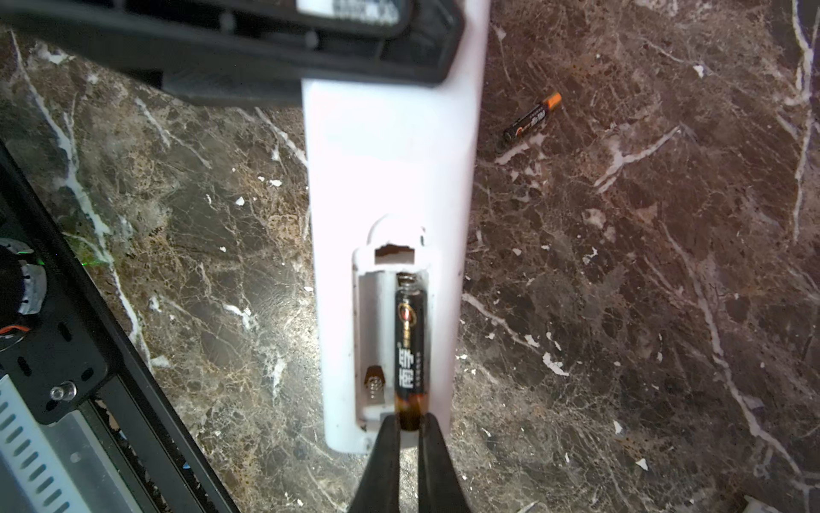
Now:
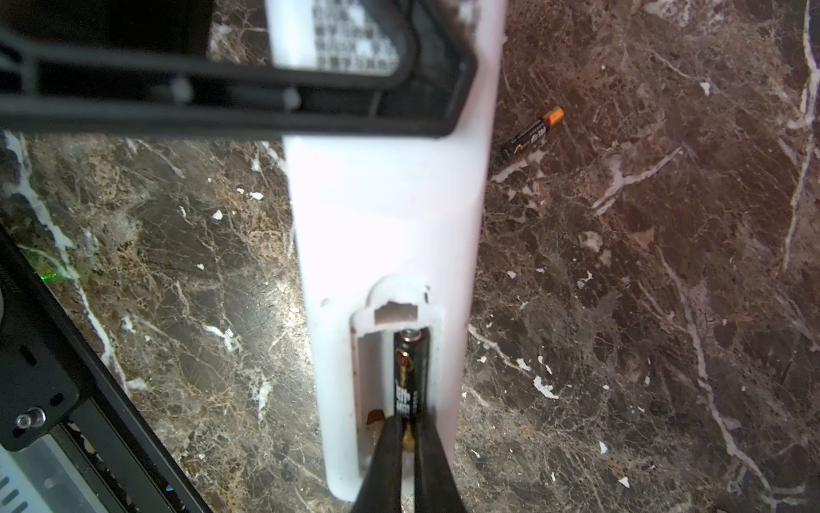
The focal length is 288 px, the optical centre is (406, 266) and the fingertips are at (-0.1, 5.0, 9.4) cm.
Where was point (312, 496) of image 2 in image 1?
[323, 476]
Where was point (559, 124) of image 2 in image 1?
[558, 109]
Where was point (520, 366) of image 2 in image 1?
[528, 342]
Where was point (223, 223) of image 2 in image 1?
[244, 208]
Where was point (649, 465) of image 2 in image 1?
[668, 446]
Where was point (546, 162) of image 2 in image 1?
[546, 144]
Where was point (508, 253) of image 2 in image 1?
[512, 231]
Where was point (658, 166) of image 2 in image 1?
[657, 145]
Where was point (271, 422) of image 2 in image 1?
[285, 399]
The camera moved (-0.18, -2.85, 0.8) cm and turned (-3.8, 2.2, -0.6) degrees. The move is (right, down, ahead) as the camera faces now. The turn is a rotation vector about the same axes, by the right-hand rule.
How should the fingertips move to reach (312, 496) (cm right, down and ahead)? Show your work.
In image 1: (323, 476)
Lens distortion: small
Without the rotation = (323, 476) rotated by (3.8, -2.2, 0.6) degrees = (313, 449)
Parallax in y = 449 − 496 = -47 px
Pixels from centre = 449 − 266 = 183 px
Depth = (focal length × move down − pixels from centre × move ahead) / parallax = (288 × (-2.85) − 183 × 0.8) / (-47) = (-820.8 − 146.4) / (-47) = -967.2 / (-47) = 20.6 cm
Right of the camera ≈ -6.8 cm
Down from the camera ≈ 15.5 cm
From the fingertips = (right, down, depth) − fingertips = (-6.8, 15.5, 20.6) − (-0.1, 5.0, 9.4) = (-6.7, 10.5, 11.2) cm
Between the fingers? no
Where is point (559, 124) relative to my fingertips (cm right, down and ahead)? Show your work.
In image 1: (558, 109)
Lens distortion: small
Without the rotation = (558, 109) rotated by (3.8, -2.2, 0.6) degrees = (551, 88)
Parallax in y = 88 − 124 = -36 px
Pixels from centre = 88 − 266 = -178 px
Depth = (focal length × move down − pixels from centre × move ahead) / parallax = (288 × (-2.85) − (-178) × 0.8) / (-36) = (-820.8 − (-142.4)) / (-36) = -678.4 / (-36) = 18.8 cm
Right of the camera ≈ 10.0 cm
Down from the camera ≈ -8.7 cm
From the fingertips = (right, down, depth) − fingertips = (10.0, -8.7, 18.8) − (-0.1, 5.0, 9.4) = (10.1, -13.7, 9.4) cm
Between the fingers? no
